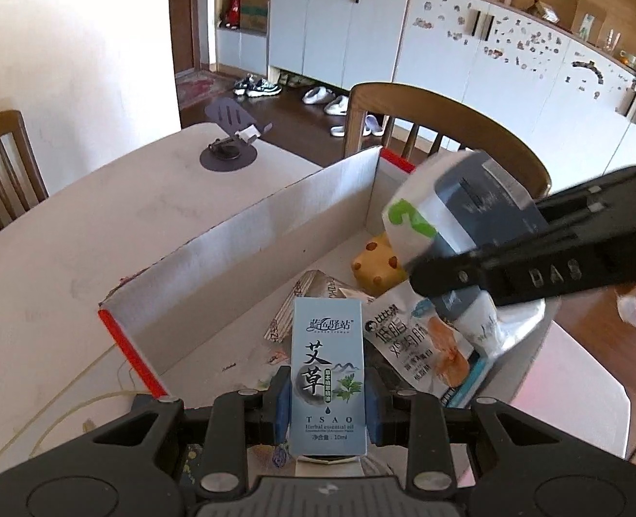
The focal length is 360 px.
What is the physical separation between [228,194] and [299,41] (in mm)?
2107

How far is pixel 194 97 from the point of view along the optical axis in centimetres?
231.9

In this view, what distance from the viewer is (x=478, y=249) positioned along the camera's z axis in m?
0.16

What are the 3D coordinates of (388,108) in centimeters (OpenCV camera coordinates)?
(14.4, -31.4, 70.2)

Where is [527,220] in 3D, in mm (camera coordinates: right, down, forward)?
(110, -22, 170)

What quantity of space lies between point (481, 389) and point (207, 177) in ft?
1.32

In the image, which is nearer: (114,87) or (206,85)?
(114,87)

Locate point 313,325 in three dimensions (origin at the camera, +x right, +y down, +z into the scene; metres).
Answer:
(-0.002, 0.028, 0.149)

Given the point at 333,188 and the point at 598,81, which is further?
the point at 598,81

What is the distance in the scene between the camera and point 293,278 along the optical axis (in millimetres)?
352

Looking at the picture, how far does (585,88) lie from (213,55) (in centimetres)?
265.3

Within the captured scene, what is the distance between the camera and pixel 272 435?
94mm

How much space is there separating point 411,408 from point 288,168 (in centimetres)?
43.1

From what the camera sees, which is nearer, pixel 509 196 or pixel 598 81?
pixel 509 196

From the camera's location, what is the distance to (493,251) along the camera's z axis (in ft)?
0.47

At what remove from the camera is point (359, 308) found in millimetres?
155

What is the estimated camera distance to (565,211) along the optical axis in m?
0.17

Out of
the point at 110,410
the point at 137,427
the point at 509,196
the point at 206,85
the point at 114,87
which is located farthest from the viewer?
the point at 206,85

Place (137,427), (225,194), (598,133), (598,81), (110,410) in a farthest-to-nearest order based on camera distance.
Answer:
(598,133) > (598,81) > (225,194) > (110,410) > (137,427)

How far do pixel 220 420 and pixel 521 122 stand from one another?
1.90m

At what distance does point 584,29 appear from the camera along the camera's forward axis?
1.12 meters

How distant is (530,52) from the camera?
126.3 centimetres

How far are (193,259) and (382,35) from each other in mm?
1972
